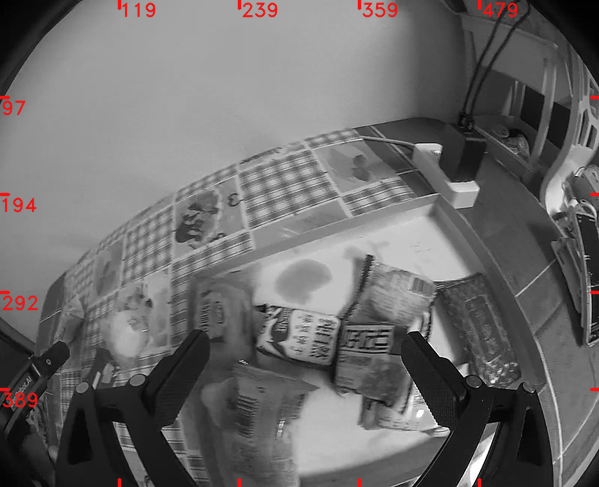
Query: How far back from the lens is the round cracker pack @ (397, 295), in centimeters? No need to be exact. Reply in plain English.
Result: The round cracker pack @ (397, 295) has a depth from the camera of 18 centimeters.
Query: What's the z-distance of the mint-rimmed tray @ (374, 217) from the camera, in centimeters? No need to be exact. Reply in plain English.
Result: The mint-rimmed tray @ (374, 217) is at a depth of 23 centimeters.
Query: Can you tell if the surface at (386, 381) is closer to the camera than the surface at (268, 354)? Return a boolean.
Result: True
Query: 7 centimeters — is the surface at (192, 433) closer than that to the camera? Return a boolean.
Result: False
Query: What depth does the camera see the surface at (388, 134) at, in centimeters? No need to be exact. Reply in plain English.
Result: Looking through the camera, the surface at (388, 134) is about 36 centimeters away.
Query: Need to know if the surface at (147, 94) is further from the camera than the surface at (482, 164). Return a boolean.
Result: False
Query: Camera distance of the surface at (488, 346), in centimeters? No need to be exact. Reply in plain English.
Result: Along the camera's viewing axis, the surface at (488, 346) is 14 centimeters out.
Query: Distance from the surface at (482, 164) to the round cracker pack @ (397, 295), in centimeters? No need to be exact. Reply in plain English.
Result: The segment joining the round cracker pack @ (397, 295) and the surface at (482, 164) has a length of 31 centimeters.
